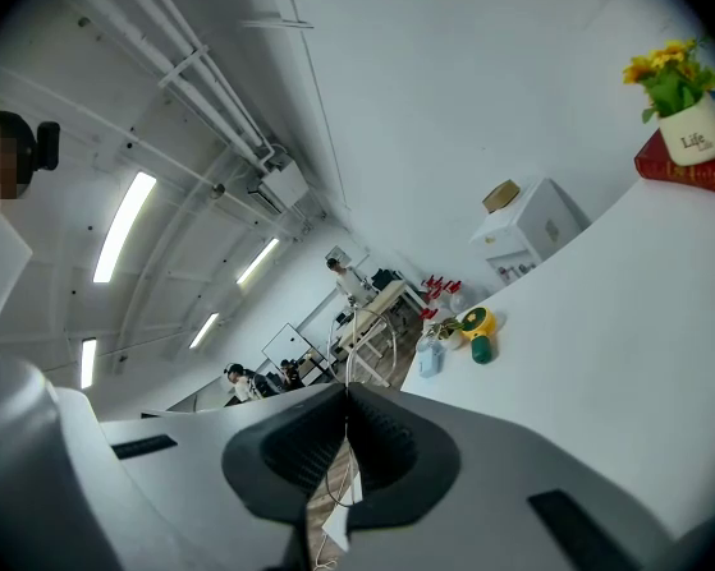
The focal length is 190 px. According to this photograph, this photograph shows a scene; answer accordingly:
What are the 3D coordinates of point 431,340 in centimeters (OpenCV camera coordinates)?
(19.7, 14.5, 48.9)

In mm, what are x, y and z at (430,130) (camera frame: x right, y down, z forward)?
(355, -739, 761)

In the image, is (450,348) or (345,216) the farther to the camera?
(345,216)

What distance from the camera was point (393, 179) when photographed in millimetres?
1433

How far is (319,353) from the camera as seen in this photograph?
4.88 m

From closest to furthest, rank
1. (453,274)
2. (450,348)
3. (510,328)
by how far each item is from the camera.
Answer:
1. (510,328)
2. (450,348)
3. (453,274)

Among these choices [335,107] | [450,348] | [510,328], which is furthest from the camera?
[335,107]

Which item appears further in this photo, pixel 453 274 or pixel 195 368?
pixel 195 368

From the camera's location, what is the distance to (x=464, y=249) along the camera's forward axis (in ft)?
4.66

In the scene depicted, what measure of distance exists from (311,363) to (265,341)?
4.946 feet

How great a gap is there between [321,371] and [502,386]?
15.977ft

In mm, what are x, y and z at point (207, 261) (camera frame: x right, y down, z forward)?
(-3031, -504, 3326)

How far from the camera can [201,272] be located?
3375 millimetres

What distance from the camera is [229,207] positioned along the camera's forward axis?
2.83 meters

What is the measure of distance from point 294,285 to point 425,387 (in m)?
4.98

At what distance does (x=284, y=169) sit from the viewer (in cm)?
236.5

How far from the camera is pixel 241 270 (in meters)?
4.19

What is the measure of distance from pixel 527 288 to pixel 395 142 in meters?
1.11

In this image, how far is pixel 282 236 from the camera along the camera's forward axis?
449.8 cm

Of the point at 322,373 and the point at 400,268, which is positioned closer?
the point at 400,268

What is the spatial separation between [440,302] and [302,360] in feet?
13.04

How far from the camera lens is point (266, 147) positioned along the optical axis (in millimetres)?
1822

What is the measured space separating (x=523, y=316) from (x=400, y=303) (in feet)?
12.68
